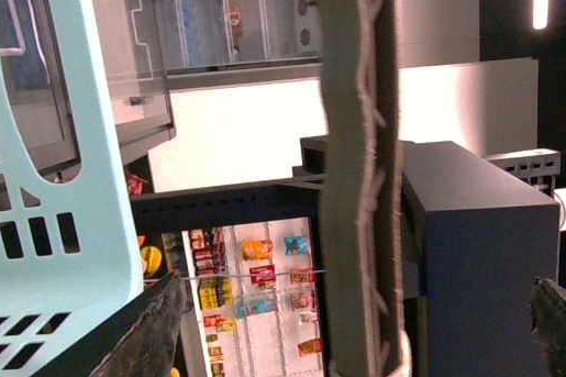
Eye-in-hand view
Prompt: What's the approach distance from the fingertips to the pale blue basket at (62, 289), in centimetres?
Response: 11.2 cm

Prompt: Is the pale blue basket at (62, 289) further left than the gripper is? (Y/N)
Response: Y

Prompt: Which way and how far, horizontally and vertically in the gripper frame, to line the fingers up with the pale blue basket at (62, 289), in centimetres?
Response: left 15.5 cm and down 10.0 cm

